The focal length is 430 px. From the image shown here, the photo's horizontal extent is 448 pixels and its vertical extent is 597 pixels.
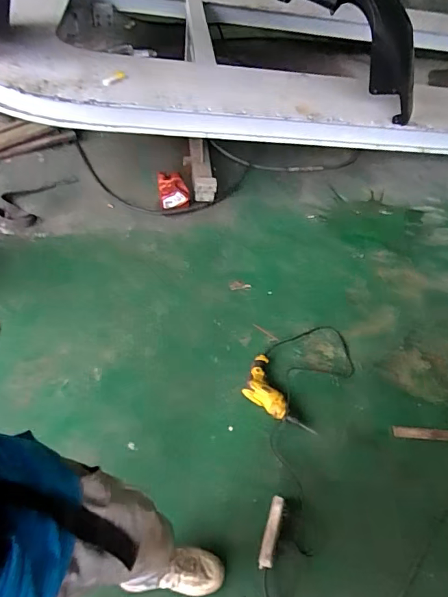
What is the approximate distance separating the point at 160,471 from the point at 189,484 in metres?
0.100

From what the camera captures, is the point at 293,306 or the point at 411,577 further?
the point at 293,306

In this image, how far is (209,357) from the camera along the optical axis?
165.3cm

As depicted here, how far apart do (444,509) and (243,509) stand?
60.6 cm

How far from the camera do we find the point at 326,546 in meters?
1.216

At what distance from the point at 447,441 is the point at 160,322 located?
1.129 m

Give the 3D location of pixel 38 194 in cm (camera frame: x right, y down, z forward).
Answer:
(-104.6, -59.0, 249.1)

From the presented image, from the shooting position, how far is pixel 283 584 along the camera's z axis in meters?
1.172

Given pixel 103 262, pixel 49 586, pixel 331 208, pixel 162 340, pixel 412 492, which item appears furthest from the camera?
pixel 331 208

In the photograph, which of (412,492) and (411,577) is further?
(412,492)

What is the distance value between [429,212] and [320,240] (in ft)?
2.005

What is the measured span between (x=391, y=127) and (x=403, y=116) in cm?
6.7

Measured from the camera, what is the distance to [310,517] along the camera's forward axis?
1257mm

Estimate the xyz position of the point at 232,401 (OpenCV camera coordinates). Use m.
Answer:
(0.032, 0.359, 1.527)

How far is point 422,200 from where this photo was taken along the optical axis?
221.3cm

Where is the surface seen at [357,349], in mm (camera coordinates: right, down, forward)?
(512, 194, 1642)

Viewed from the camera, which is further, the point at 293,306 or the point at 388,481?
the point at 293,306

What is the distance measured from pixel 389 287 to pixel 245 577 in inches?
49.29

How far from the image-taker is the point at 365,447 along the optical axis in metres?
1.409

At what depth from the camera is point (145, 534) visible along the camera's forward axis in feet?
2.301

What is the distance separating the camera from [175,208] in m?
2.256

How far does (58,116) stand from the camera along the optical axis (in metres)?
1.916

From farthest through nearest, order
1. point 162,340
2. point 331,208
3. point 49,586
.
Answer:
point 331,208, point 162,340, point 49,586
